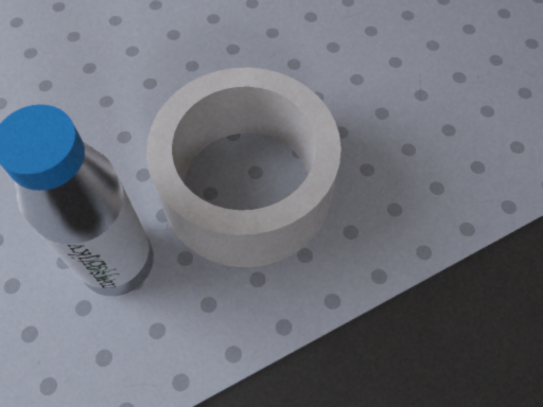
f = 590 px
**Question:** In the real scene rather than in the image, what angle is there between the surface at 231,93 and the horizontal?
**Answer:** ~89°

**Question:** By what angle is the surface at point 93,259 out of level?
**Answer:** ~90°

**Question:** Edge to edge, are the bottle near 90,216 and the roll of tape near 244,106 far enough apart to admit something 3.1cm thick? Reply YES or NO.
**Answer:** NO

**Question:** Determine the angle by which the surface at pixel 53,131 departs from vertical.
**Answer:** ~90°

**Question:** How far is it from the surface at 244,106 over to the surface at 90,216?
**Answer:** ~13.3cm

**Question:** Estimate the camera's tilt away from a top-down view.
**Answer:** ~26°

